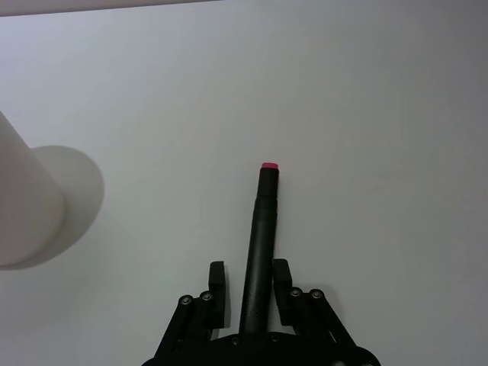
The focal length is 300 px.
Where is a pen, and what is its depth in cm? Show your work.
Position in the image: (259, 237)
Opposite edges: (248, 249), (273, 252)
Apparent size = √((273 - 248)² + (252 - 249)²) = 25 px
Real size ≈ 1.6 cm
Depth = focal length · real size / apparent size = 300 · 1.6 / 25 = 19.2 cm
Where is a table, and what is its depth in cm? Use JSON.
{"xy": [366, 91], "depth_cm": 28.7}
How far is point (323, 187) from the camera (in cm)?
23.8
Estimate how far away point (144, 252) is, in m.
0.206
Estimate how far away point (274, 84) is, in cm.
28.1
